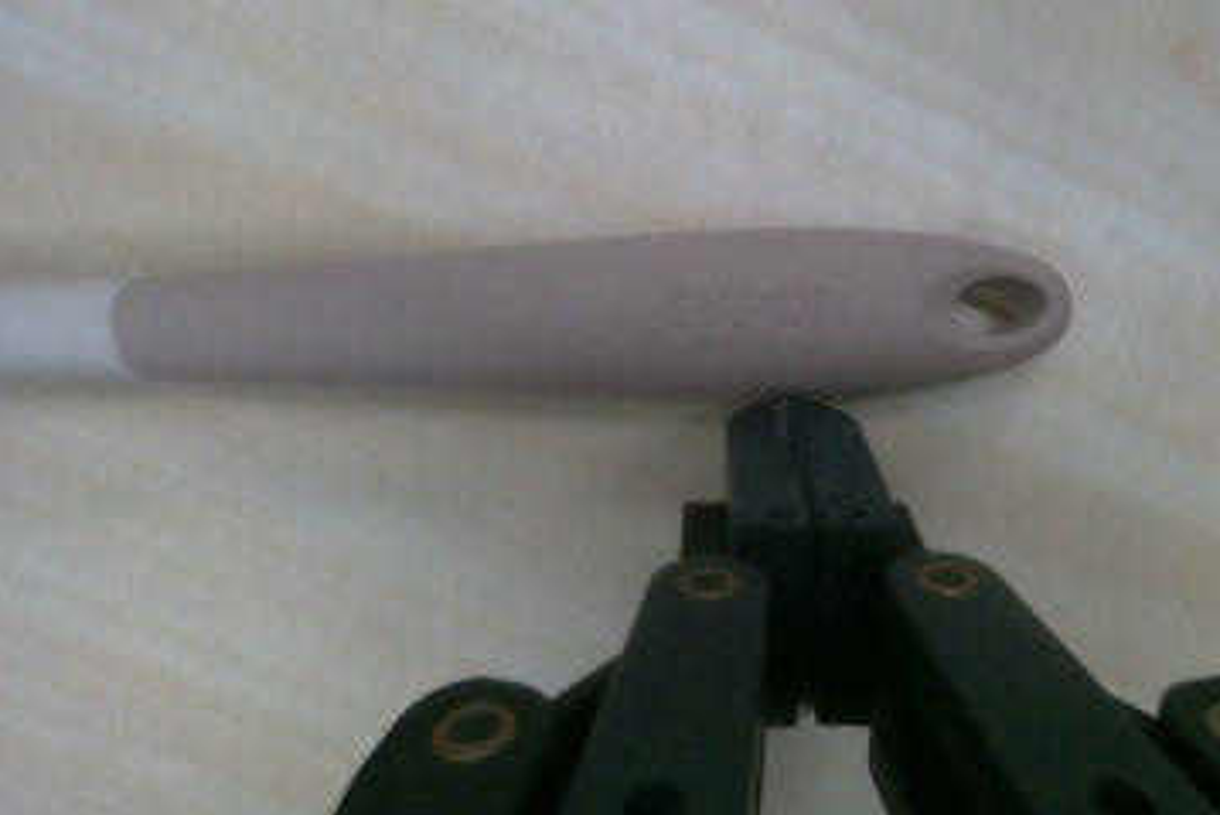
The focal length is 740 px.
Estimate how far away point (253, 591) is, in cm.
13.2
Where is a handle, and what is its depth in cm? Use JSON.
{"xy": [591, 315], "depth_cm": 8.6}
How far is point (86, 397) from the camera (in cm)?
12.7
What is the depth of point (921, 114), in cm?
11.4
